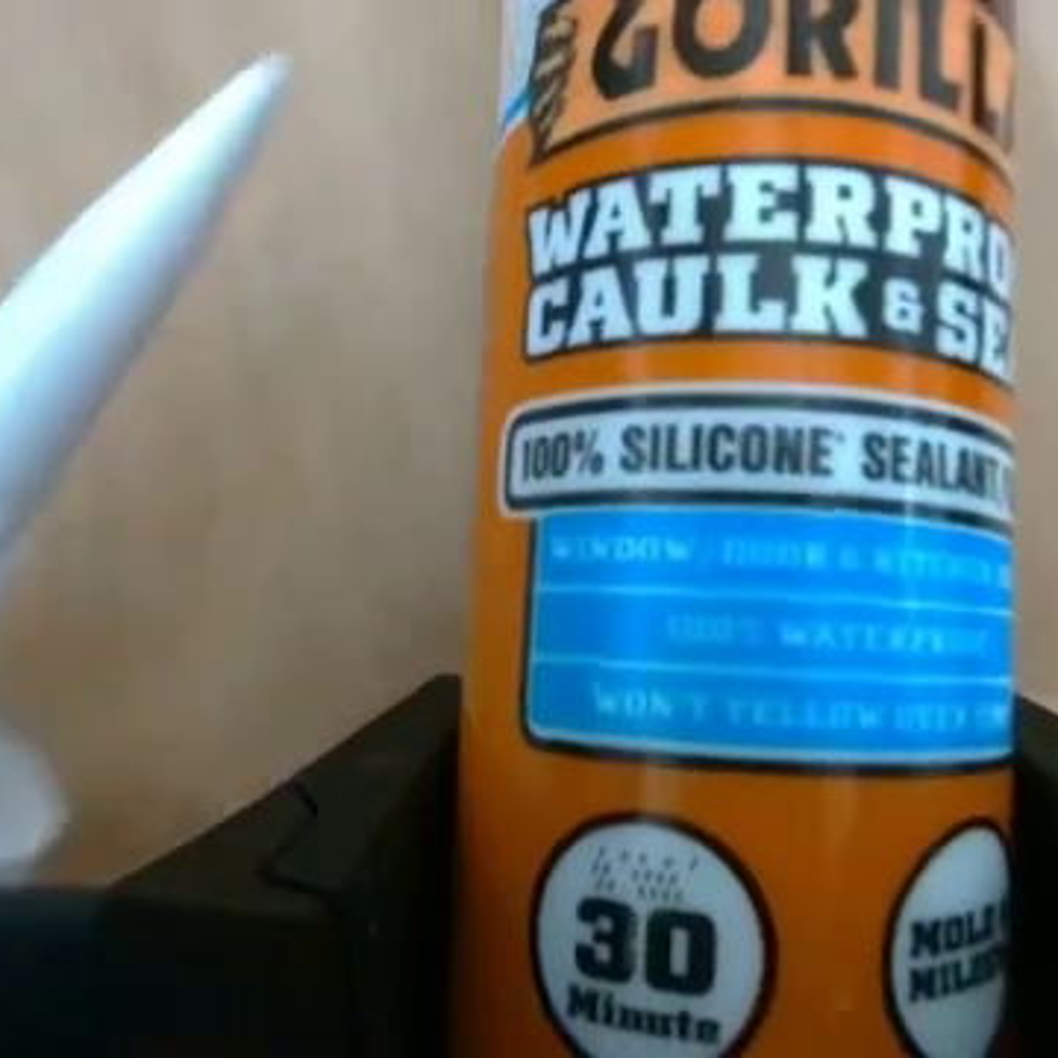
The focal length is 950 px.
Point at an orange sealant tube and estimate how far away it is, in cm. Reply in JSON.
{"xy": [733, 894], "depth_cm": 6.6}
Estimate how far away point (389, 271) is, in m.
0.106
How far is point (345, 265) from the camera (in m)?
0.105
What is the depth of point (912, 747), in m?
0.068
